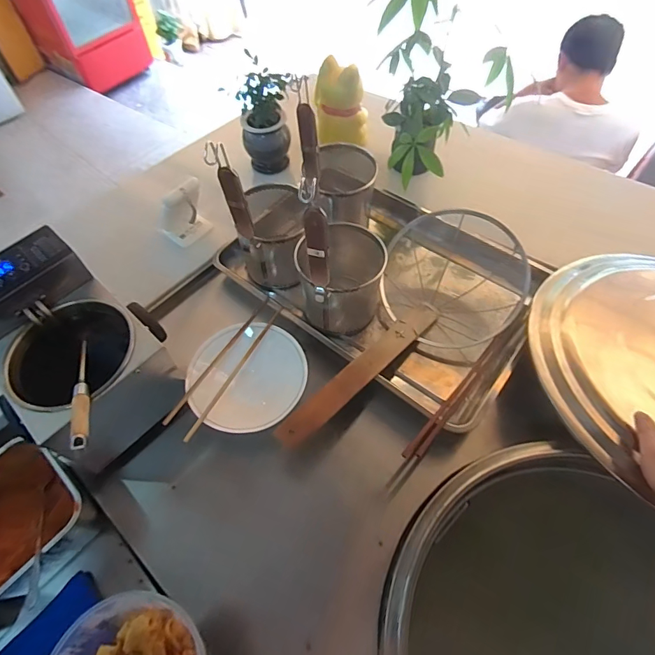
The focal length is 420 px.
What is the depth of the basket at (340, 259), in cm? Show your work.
Opposite edges: (317, 182), (351, 335)
Real size ~ 25.8 cm
Apparent size = sqrt((351 - 317)**2 + (335 - 182)**2) = 157 px
Depth = focal length * real size / apparent size = 420 * 25.8 / 157 = 69.0 cm
